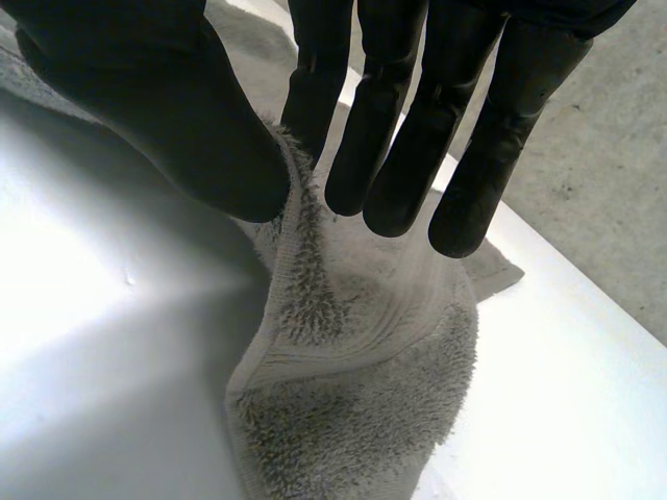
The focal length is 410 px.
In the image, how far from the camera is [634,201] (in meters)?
0.562

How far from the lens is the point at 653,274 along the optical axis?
22.12 inches

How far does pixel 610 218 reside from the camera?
0.582m

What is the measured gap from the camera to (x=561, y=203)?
0.616m

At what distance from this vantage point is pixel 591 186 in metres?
0.589

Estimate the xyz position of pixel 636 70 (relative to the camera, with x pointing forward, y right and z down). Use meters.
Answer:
(0.540, 0.407, -0.234)

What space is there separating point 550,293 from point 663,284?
8.78 inches

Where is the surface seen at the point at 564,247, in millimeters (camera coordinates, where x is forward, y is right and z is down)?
(621, 357, 1)

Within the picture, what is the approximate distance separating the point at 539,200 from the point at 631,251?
0.140 meters

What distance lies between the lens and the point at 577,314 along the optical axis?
0.465 metres

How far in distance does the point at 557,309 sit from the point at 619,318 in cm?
17.5

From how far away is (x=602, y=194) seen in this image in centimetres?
58.3

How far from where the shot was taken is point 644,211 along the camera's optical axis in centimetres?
55.8

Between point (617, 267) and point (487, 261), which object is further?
point (617, 267)

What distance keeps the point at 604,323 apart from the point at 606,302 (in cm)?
7.7

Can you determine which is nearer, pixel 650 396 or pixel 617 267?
pixel 650 396

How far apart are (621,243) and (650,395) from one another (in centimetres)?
23.4

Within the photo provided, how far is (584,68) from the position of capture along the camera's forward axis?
57.3 centimetres

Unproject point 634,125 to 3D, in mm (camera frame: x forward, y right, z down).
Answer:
(550, 412, -164)

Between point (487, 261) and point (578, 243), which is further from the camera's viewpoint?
point (578, 243)

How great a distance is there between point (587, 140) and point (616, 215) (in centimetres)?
11.5
